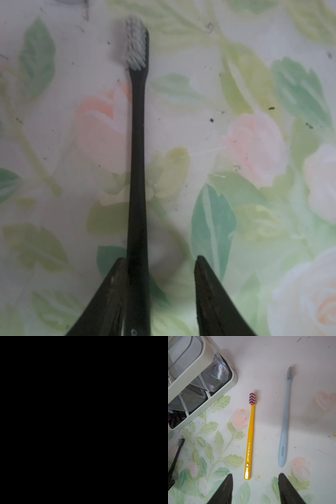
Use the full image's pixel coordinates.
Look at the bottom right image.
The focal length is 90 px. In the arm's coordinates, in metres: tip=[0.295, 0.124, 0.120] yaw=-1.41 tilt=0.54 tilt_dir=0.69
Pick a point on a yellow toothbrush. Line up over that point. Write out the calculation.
Yellow toothbrush: at (250, 436)
Spot straight below the gripper: (271, 448)
Offset right in the picture ≈ -0.046 m
Offset up in the picture ≈ 0.025 m
Picture right, in the arm's axes = (cos(yaw), sin(yaw)) = (cos(-1.41), sin(-1.41)) = (0.160, -0.987)
Picture up, in the arm's axes = (-sin(yaw), cos(yaw)) = (0.987, 0.160)
Move = offset right · picture right + offset up · picture up = -0.046 · (0.160, -0.987) + 0.025 · (0.987, 0.160) = (0.017, 0.049) m
New position = tip + move = (0.295, 0.124) + (0.017, 0.049) = (0.312, 0.173) m
Distance to move = √(0.017² + 0.049²) = 0.052 m
Lined up before moving (within 0.02 m)? 0.052 ≥ 0.02, so no
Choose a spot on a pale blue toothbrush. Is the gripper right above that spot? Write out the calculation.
Pale blue toothbrush: at (284, 429)
Spot straight below the gripper: (271, 448)
Offset right in the picture ≈ 0.027 m
Offset up in the picture ≈ 0.040 m
Picture right, in the arm's axes = (cos(yaw), sin(yaw)) = (cos(-1.41), sin(-1.41)) = (0.160, -0.987)
Picture up, in the arm's axes = (-sin(yaw), cos(yaw)) = (0.987, 0.160)
Move = offset right · picture right + offset up · picture up = 0.027 · (0.160, -0.987) + 0.040 · (0.987, 0.160) = (0.044, -0.020) m
New position = tip + move = (0.295, 0.124) + (0.044, -0.020) = (0.339, 0.104) m
Distance to move = √(0.044² + (-0.020)²) = 0.048 m
Lined up (within 0.02 m)? 0.048 ≥ 0.02, so no
